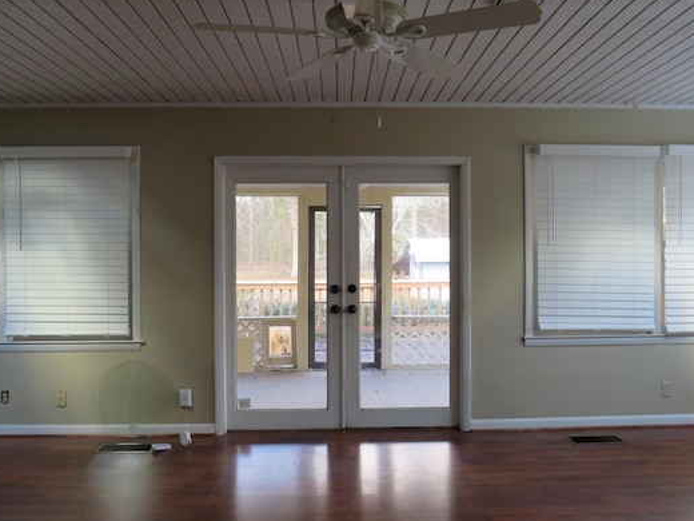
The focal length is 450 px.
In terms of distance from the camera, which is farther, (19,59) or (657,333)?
(657,333)

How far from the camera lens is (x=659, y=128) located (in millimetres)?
3399

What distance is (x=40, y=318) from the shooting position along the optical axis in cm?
351

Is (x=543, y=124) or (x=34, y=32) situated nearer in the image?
(x=34, y=32)

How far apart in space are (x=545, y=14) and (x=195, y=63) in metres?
1.96

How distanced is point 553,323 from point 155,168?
3.28 m

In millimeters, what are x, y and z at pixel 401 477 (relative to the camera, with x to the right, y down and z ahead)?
(337, 1330, 2822)

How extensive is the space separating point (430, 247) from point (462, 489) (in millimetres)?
1679

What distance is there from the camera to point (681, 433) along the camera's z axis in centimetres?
336

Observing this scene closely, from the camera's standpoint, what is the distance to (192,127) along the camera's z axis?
136 inches

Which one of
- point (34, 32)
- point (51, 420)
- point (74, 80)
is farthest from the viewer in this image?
point (51, 420)

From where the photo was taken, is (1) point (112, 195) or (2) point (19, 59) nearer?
(2) point (19, 59)

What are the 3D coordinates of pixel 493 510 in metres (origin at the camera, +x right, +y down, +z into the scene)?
(0.79, 1.34, 2.45)

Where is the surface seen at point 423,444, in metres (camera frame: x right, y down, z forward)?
(0.56, 1.32, 3.30)

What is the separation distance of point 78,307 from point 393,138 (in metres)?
2.71

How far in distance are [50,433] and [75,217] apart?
1635 mm

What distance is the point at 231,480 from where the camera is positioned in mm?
2849

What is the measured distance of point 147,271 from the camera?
3485mm

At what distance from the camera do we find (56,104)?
11.3 ft

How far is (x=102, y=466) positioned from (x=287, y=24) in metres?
2.95

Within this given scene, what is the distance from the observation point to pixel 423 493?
8.67 feet

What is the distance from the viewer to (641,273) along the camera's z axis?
343 cm

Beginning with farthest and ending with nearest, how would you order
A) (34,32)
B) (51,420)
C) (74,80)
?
(51,420)
(74,80)
(34,32)
